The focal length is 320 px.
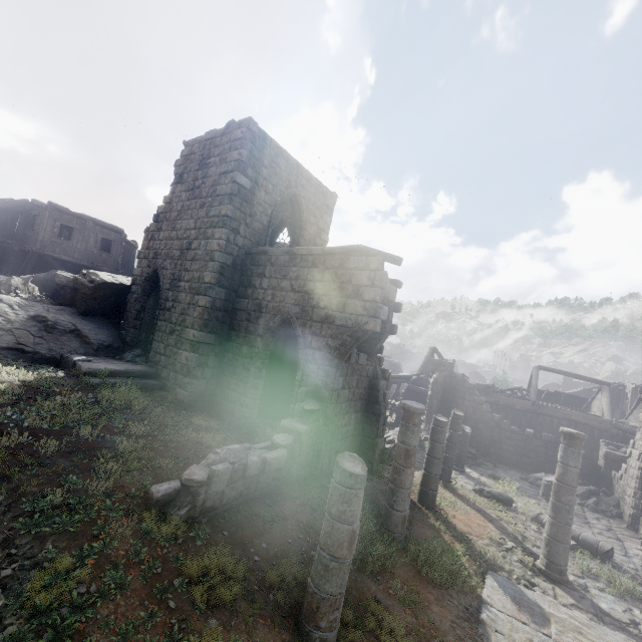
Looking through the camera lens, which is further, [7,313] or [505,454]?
[505,454]

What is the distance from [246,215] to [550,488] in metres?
17.7

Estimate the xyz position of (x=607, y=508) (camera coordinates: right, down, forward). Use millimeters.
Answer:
(13111, 8565, 14695)

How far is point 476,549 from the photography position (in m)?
8.57

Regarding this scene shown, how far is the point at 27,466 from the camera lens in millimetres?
5539

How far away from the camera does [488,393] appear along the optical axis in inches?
1041

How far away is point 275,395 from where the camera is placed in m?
14.4

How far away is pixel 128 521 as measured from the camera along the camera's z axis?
514 centimetres

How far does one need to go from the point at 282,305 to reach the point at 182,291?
4331mm

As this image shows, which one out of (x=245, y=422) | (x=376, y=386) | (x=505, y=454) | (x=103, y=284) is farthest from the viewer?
(x=505, y=454)

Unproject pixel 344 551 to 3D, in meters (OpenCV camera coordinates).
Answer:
(0.35, 3.38, 4.71)

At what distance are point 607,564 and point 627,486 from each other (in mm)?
7279

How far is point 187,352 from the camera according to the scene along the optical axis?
37.2ft

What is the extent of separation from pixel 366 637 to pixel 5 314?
48.7 feet

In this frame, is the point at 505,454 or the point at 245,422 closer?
the point at 245,422

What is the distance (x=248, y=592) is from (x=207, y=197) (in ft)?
39.4

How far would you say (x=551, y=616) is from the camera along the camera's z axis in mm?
6684

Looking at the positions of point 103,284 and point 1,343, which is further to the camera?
point 103,284

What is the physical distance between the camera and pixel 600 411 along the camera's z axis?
25.3 m

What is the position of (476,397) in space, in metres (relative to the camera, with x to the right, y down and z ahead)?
(10.35, 5.09, 21.30)

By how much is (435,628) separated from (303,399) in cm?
530

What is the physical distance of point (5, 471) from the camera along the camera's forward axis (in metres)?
5.30

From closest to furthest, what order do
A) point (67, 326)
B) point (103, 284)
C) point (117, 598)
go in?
point (117, 598) < point (67, 326) < point (103, 284)
